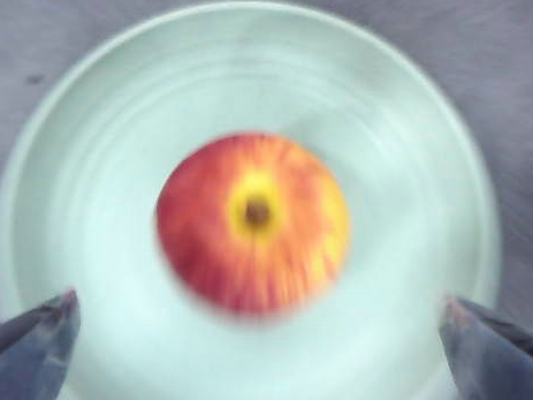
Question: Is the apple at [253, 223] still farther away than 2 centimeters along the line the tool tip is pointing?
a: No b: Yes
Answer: b

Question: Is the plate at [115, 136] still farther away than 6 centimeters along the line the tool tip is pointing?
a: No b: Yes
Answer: b

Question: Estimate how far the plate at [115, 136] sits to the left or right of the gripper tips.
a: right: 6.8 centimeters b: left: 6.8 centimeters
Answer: b

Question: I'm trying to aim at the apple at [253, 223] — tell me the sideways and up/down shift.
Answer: Left: 0.3 centimeters / up: 0.7 centimeters

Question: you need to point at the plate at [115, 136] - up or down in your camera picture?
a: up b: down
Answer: a

